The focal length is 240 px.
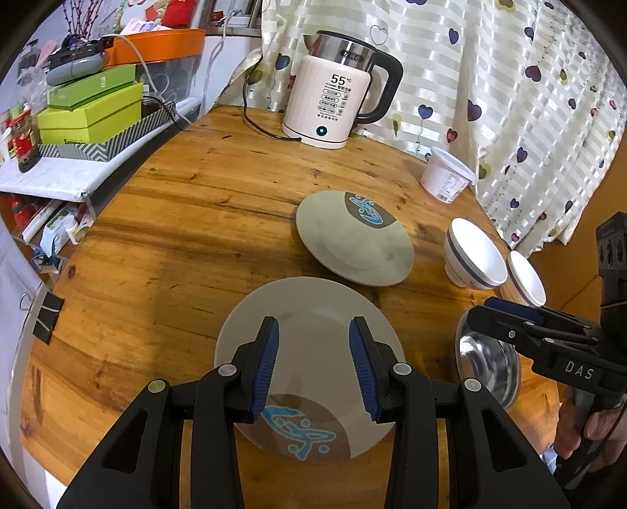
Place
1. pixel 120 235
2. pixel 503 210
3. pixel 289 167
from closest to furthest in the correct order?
1. pixel 120 235
2. pixel 289 167
3. pixel 503 210

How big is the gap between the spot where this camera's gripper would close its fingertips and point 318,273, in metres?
0.12

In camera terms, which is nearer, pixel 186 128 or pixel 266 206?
pixel 266 206

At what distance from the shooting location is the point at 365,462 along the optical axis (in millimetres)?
139

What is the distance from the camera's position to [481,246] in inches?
11.76

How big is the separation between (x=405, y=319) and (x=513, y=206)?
3.198 ft

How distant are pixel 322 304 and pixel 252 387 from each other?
139 millimetres

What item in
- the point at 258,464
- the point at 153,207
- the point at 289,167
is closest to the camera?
the point at 258,464

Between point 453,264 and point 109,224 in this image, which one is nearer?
point 109,224

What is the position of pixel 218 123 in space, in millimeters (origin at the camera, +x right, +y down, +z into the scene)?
(-192, -285, 411)

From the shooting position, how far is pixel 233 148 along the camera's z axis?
353 millimetres

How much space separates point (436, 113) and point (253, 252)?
0.67 m

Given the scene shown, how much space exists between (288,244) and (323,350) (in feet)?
0.39

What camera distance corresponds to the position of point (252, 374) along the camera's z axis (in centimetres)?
7.8

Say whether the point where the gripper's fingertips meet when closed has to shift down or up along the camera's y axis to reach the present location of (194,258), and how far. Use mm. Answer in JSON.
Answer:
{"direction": "up", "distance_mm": 38}

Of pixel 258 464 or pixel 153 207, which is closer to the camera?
pixel 258 464

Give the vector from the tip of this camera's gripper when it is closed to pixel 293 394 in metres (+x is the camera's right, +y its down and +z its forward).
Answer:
(-0.013, 0.064, 0.031)

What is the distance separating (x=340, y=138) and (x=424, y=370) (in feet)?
1.42

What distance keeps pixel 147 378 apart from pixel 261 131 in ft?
1.49

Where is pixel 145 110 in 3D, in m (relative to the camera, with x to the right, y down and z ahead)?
(-0.348, -0.319, 0.339)

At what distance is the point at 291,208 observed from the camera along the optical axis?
0.967 ft

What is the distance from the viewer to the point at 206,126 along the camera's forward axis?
1.288 feet

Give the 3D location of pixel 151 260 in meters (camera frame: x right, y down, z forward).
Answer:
(-0.155, -0.002, 0.196)

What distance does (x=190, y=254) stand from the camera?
214 millimetres

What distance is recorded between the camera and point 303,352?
0.605ft

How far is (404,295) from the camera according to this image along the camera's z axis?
0.26m

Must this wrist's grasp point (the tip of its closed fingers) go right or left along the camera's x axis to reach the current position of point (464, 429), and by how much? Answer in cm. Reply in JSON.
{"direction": "right", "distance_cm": 4.7}
